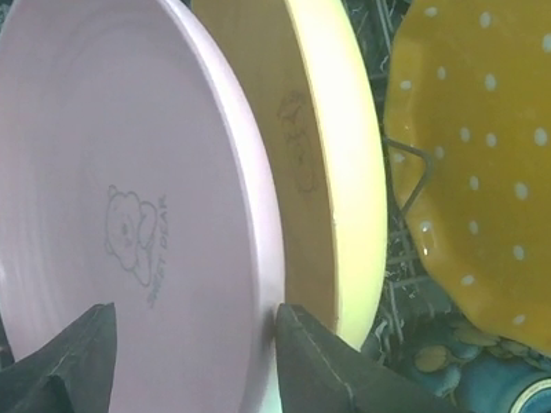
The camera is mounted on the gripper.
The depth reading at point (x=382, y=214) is 7.1 in.
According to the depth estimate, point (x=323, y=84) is 6.6 in from the camera.
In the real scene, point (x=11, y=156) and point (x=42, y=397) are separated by 6.4 in, point to point.
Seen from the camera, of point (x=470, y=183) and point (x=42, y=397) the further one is point (x=470, y=183).
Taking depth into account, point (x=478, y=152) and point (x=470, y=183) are 0.7 in apart.
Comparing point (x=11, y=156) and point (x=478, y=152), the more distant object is point (x=478, y=152).
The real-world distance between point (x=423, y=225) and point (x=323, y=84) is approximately 8.7 in.
